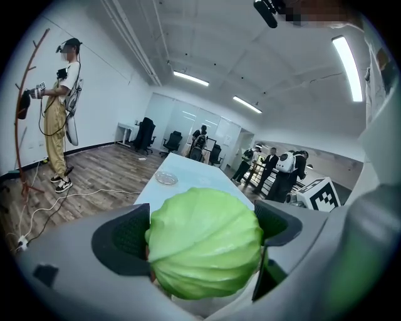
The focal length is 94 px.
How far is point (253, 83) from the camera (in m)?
2.655
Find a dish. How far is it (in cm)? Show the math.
Location: (167, 178)
Edges: (154, 175), (177, 181)
Span in the image = √((177 - 154)² + (181 - 175)²) = 24 px
Actual span ≈ 15.9 cm
Distance from the camera = focal length · actual span / span in the image = 94 · 15.9 / 24 = 62.3 cm
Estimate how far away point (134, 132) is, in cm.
278.5
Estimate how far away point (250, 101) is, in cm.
367.5
